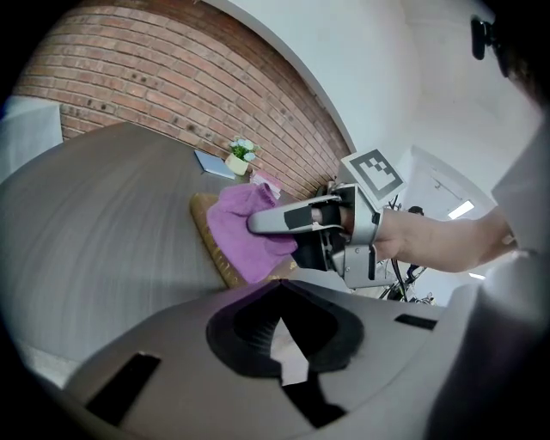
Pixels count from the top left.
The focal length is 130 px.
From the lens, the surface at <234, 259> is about 13.9 cm away.
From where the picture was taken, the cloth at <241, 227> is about 15.0 cm away.
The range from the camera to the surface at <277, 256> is 14.9 cm.
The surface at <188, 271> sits 15.1 cm from the camera.
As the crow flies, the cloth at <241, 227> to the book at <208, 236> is 8.4 cm.
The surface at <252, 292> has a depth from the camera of 7.9 cm.
